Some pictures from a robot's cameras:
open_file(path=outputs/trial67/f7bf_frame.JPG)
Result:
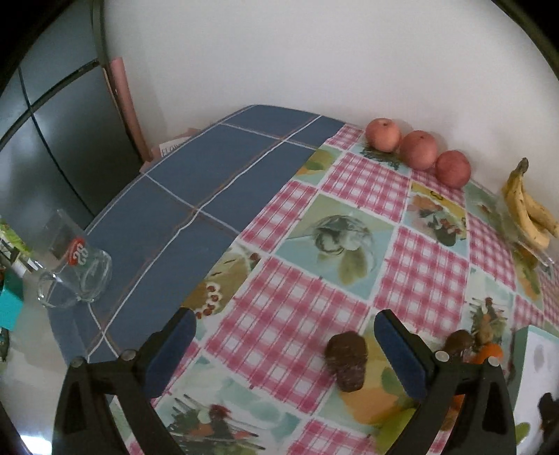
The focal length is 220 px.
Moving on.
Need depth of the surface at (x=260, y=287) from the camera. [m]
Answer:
Roughly 0.222 meters
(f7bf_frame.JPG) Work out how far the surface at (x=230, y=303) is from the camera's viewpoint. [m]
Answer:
Roughly 0.212 meters
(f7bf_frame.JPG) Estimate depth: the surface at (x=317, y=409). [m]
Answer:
Roughly 0.151 meters
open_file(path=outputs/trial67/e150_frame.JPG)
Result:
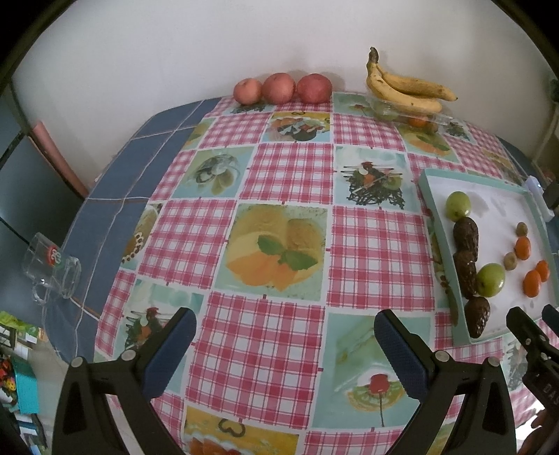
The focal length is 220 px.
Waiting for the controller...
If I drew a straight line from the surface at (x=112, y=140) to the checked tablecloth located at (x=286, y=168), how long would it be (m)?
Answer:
Roughly 0.888 meters
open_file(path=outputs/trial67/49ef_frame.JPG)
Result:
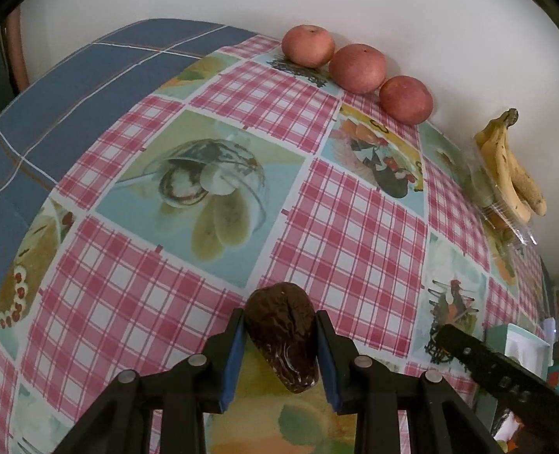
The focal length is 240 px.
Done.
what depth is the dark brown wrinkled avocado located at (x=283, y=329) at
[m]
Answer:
Roughly 0.098 meters
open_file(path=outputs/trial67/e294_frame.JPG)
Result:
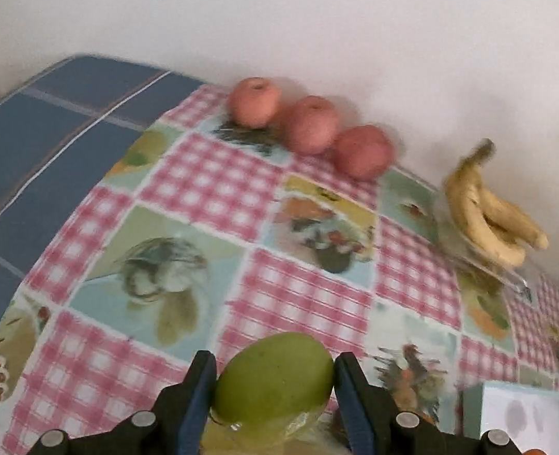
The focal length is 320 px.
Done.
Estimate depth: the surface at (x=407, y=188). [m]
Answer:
Roughly 0.450 meters
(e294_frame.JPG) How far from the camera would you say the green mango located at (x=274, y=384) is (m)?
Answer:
Roughly 0.093 meters
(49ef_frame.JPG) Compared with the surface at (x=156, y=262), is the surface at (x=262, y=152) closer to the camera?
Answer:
No
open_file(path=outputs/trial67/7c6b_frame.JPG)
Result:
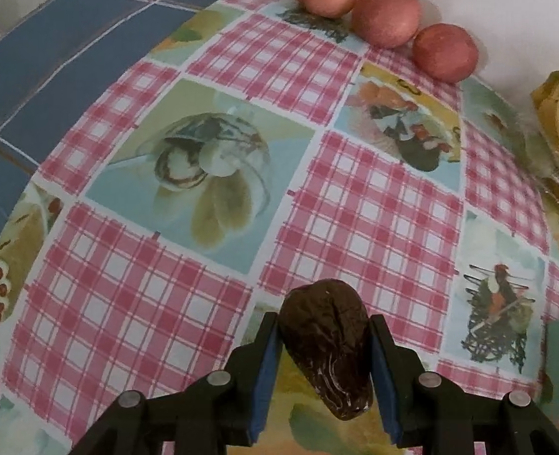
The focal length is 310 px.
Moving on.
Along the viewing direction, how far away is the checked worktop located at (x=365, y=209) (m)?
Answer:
Roughly 0.193 meters
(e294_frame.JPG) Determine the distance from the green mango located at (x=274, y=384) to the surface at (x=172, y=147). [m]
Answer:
Roughly 0.307 meters
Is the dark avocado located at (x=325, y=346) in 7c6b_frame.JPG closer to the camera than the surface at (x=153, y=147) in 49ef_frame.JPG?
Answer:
Yes
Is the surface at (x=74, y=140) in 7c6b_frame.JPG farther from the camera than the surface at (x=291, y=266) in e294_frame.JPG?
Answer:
No
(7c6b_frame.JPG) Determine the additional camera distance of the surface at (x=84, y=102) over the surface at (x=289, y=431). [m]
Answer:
Roughly 0.055 meters
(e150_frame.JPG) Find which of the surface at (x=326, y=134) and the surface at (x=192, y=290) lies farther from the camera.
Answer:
The surface at (x=326, y=134)
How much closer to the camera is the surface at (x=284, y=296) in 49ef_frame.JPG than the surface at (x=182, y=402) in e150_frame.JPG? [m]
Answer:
0.054 meters
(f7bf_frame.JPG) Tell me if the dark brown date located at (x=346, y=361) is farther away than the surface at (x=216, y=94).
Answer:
No
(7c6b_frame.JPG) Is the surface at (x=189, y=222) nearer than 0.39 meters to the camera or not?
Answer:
Yes
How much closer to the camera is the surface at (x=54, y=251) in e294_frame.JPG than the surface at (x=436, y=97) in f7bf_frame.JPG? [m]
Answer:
0.048 meters
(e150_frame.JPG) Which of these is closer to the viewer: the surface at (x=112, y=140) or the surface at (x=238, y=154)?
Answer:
The surface at (x=238, y=154)
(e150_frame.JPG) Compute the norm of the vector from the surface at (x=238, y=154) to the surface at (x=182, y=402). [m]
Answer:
Roughly 0.356 meters
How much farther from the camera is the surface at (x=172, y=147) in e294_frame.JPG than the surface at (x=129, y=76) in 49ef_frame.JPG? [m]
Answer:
0.144 meters
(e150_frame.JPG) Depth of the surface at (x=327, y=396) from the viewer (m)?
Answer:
Roughly 0.159 meters
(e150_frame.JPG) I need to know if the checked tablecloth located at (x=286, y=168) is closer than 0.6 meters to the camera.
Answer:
Yes
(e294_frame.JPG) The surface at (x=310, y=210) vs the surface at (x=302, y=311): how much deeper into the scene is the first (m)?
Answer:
Roughly 0.074 meters
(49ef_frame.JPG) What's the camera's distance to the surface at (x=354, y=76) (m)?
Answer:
Roughly 0.253 meters
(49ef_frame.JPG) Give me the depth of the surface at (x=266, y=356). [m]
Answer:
Roughly 0.101 meters
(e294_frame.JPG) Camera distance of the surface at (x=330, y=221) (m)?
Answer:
Roughly 0.339 meters
